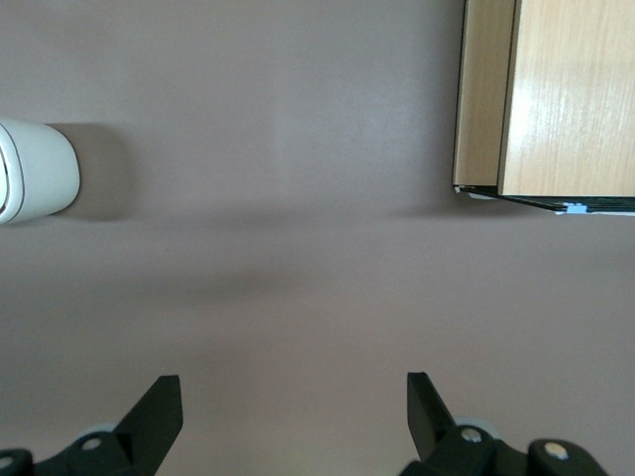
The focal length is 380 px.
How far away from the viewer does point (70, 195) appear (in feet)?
1.74

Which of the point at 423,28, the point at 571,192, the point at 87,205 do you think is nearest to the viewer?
the point at 571,192

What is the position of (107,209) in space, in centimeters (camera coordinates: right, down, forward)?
(-31.3, -4.2, 55.5)

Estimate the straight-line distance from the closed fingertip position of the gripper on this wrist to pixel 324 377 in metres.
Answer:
0.48

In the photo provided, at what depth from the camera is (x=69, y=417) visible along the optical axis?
0.62 metres

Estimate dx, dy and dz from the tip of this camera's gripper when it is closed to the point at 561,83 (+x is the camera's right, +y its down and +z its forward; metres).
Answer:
(0.247, -0.208, 0.221)

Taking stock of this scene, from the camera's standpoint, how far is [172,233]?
56.3cm

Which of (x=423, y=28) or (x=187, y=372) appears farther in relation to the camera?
(x=187, y=372)

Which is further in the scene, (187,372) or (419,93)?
(187,372)

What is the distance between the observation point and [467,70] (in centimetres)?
50.3

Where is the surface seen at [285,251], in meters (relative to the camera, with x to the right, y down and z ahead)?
(-0.054, 0.019, 0.569)

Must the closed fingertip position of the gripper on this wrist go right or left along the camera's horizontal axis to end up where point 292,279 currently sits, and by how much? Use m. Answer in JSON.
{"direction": "left", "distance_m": 0.035}

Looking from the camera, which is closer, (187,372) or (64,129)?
(64,129)

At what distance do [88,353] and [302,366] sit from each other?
338mm

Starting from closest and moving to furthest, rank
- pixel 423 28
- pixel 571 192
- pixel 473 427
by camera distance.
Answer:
pixel 473 427, pixel 571 192, pixel 423 28

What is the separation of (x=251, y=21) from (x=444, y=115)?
0.953ft

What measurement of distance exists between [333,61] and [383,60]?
0.221 ft

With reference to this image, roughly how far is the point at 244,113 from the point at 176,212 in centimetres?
17.4

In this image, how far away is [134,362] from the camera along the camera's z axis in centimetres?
60.3

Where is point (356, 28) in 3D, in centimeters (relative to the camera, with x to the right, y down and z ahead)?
(4.6, -28.2, 50.8)

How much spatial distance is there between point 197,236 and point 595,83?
515mm

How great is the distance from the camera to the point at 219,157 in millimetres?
541

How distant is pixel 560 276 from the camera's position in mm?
579

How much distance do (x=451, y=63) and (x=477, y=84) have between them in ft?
0.17

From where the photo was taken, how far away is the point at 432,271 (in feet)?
1.89

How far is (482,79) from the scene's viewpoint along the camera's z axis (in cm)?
48.8

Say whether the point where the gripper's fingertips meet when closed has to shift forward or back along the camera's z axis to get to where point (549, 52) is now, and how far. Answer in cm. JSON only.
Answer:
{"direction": "forward", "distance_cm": 21.5}
